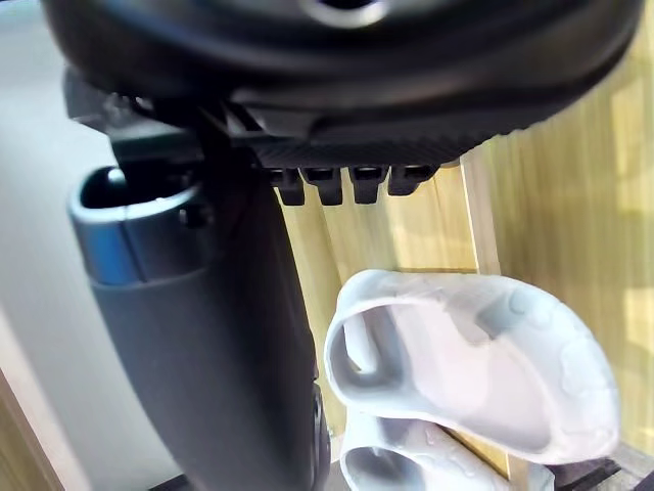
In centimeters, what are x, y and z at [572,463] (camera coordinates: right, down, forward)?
(13.0, 11.6, 16.4)

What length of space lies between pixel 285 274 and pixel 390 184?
0.07m

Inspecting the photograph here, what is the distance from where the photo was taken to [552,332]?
113 millimetres

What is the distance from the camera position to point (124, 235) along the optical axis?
0.04 metres

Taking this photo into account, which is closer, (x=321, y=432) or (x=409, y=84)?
(x=409, y=84)

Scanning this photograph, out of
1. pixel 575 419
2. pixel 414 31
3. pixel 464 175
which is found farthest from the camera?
pixel 464 175

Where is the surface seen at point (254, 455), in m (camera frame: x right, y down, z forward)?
(-0.017, 0.043, 0.064)

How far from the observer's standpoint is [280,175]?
81mm

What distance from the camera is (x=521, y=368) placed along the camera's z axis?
0.12 metres

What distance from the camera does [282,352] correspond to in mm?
62

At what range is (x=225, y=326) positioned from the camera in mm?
52

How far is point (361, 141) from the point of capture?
60 millimetres

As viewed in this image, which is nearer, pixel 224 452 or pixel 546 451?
pixel 224 452

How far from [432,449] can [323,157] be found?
179 mm

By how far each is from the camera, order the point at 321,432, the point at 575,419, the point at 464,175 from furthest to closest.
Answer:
1. the point at 464,175
2. the point at 575,419
3. the point at 321,432

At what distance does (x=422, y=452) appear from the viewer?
175 millimetres

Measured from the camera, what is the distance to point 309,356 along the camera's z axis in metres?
0.07

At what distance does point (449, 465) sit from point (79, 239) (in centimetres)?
19.8

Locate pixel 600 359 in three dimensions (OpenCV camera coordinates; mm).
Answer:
(98, 40, 112)

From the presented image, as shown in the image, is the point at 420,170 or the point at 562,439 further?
the point at 562,439

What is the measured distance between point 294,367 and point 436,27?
0.07m

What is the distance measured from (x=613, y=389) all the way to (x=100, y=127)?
170 mm

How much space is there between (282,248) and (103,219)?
3.0 centimetres
